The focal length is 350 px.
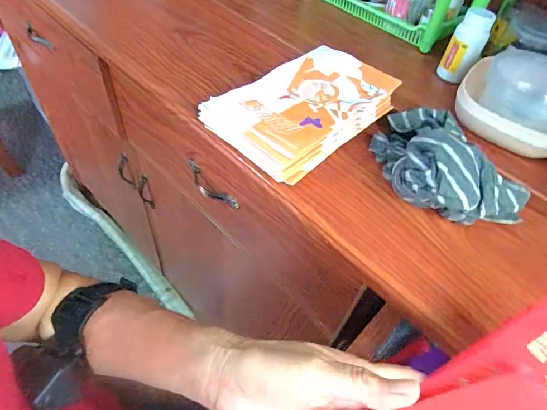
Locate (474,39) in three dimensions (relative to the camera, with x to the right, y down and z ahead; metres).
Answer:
(0.269, -0.222, 0.444)

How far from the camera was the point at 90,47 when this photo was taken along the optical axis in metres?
0.542

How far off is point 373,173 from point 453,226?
9.8 centimetres

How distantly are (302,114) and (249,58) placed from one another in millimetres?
186

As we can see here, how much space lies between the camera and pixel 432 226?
1.122 ft

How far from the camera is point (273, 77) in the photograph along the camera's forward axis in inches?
16.40

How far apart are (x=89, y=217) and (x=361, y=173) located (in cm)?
102.2

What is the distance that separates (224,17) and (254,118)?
0.306m

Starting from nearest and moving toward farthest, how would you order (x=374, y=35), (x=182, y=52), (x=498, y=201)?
1. (x=498, y=201)
2. (x=182, y=52)
3. (x=374, y=35)

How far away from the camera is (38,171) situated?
124.1 cm

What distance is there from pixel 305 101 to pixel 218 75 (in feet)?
0.493

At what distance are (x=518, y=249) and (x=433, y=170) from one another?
12.5 centimetres

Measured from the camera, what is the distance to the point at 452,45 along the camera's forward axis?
470 mm

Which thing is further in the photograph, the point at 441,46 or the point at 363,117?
the point at 441,46

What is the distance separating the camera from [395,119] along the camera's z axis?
41.9 cm

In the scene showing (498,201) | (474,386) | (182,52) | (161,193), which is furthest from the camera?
(161,193)

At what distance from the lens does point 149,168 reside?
0.666 meters

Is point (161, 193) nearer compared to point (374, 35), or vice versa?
point (374, 35)

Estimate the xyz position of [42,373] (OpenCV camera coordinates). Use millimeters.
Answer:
(-170, 124, 286)

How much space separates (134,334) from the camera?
293 mm

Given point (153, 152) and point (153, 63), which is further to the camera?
point (153, 152)

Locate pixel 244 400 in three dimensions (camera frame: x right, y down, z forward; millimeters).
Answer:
(-17, 121, 229)

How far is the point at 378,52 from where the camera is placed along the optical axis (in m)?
0.550
